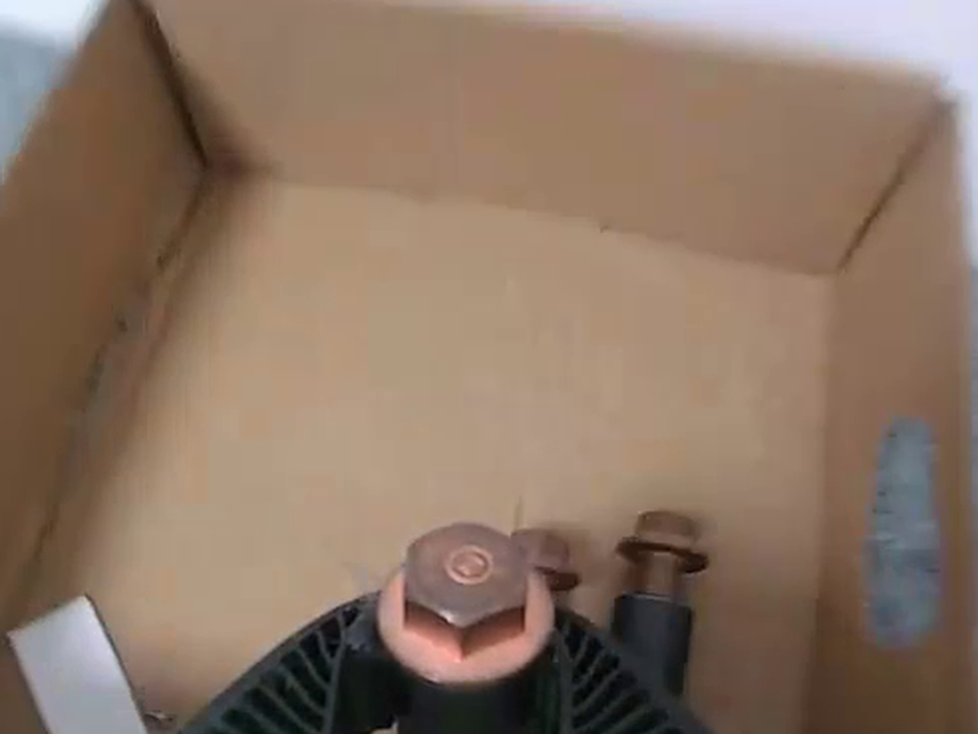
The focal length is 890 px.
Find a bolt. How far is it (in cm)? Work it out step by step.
Position in the image: (545, 550)
Edge pixels: (532, 530), (572, 587)
Apparent span = sqrt((572 - 532)^2 + (587 - 530)^2) = 70 px
Real span ≈ 1.6 cm
Depth = focal length * real span / apparent span = 890 * 1.6 / 70 = 20.3 cm
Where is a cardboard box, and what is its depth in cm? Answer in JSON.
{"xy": [328, 277], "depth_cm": 25.8}
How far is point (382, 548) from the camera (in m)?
0.22
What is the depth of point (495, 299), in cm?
25.8
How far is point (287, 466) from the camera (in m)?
0.23
